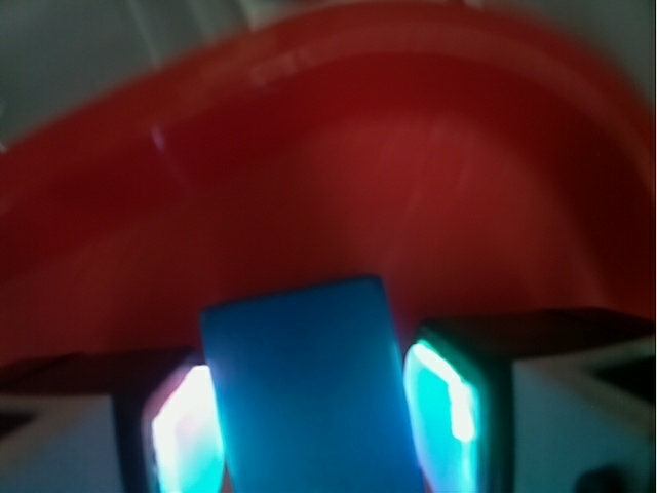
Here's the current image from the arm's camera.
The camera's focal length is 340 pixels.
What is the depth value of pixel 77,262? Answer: 3.1in.
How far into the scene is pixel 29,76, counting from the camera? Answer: 3.1in.
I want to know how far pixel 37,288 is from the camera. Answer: 3.1in.
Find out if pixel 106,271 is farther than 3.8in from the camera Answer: No.
